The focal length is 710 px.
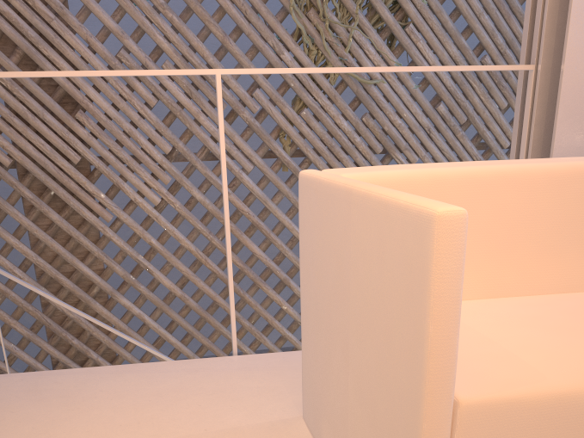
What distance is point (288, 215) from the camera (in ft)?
9.61

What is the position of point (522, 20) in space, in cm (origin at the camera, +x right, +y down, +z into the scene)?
(86, -69, 307)

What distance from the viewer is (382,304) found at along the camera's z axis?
0.65 meters

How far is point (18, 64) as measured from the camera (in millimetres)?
2634

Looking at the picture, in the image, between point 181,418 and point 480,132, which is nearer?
point 181,418

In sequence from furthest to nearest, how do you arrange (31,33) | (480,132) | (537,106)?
1. (480,132)
2. (31,33)
3. (537,106)

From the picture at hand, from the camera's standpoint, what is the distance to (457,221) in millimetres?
534

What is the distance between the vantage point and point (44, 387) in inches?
47.6

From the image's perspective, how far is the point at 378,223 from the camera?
66 cm

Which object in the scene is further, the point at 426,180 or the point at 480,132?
the point at 480,132

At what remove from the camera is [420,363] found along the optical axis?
1.83 feet

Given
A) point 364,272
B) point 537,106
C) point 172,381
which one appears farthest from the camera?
point 537,106

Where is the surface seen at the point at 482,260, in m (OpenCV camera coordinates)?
(0.24, 0.05, 0.91)

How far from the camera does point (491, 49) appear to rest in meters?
3.04

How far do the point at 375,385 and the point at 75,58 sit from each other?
7.12 feet

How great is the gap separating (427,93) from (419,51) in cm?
147

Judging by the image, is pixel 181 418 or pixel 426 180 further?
pixel 181 418

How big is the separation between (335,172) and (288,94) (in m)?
3.37

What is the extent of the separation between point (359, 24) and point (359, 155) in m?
0.42

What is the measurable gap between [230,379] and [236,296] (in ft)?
10.2

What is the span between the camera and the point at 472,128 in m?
4.49

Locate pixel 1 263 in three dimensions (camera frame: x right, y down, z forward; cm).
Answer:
(-101, 15, 257)

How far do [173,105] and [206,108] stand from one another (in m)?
0.12
